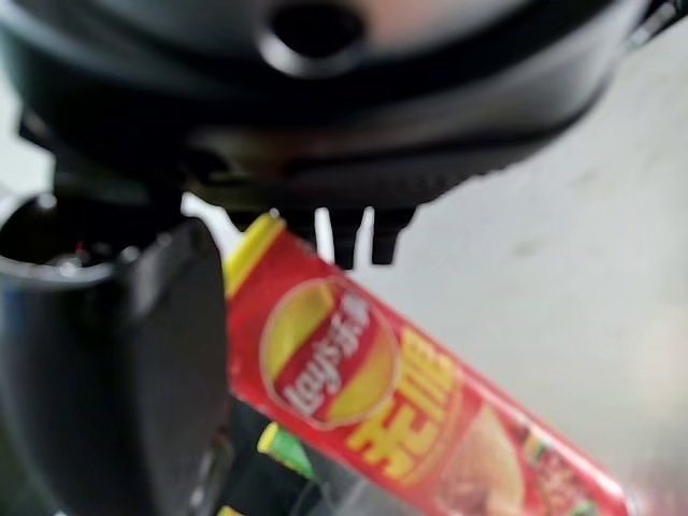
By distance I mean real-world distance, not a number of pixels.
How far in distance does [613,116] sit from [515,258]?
17.2 centimetres

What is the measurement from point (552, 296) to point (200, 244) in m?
0.27

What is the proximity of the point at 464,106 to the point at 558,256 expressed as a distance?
0.911 ft

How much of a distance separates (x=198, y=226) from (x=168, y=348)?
2.7 centimetres

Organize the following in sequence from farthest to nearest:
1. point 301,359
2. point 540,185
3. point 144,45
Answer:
1. point 540,185
2. point 301,359
3. point 144,45

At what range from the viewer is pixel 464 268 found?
0.42 m

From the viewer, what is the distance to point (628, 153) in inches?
10.62

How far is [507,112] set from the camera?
0.05 m

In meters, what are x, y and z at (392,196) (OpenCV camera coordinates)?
(0.011, -0.017, 0.073)

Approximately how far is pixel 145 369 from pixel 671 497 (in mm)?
193

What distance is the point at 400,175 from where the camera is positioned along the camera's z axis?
0.06 metres

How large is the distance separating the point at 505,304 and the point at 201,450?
0.29 metres

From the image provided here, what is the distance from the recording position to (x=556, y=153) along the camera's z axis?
38.3 centimetres

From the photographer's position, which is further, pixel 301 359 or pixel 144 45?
pixel 301 359

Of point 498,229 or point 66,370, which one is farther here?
point 498,229

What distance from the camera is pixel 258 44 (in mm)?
43

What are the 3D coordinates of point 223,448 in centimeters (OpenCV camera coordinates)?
(-3.2, 4.8, 8.7)

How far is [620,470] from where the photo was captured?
14.6 cm

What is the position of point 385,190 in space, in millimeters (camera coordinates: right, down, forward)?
(9, -17, 70)

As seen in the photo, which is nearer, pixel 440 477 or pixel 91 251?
pixel 91 251

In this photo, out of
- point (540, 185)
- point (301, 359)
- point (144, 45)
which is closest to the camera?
point (144, 45)

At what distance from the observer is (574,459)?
0.375ft

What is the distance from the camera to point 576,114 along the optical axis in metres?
0.06
